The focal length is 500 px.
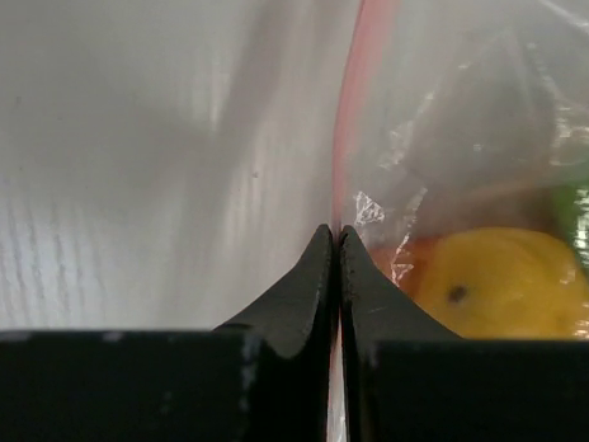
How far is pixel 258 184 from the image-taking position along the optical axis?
196 millimetres

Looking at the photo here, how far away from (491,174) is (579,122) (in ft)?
0.174

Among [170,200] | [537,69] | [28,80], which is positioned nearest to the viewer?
[28,80]

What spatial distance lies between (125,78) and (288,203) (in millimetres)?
76

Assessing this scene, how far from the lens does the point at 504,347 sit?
0.112 ft

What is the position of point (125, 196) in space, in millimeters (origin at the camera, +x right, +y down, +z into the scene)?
(-59, -9, 179)

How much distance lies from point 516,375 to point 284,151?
0.169 meters

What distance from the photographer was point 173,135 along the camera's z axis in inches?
7.03

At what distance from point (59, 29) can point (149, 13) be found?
1.08 inches

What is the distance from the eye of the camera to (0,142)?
6.31 inches

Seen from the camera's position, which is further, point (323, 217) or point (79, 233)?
point (323, 217)

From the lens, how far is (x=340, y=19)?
0.188 metres

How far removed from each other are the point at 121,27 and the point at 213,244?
8.3 cm

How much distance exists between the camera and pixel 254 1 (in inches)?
6.87

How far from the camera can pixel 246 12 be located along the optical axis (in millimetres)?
175

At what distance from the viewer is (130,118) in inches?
6.76

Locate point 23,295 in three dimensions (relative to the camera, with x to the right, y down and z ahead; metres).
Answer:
(-0.092, 0.025, 0.177)

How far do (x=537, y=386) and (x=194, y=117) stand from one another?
6.43 inches

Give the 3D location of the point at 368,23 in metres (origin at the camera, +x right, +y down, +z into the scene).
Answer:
(0.029, -0.077, 0.190)

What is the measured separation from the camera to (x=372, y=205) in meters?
0.209

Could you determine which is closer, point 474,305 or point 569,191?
point 474,305

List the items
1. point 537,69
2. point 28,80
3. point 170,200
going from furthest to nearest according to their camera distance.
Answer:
1. point 537,69
2. point 170,200
3. point 28,80

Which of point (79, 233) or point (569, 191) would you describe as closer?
point (79, 233)
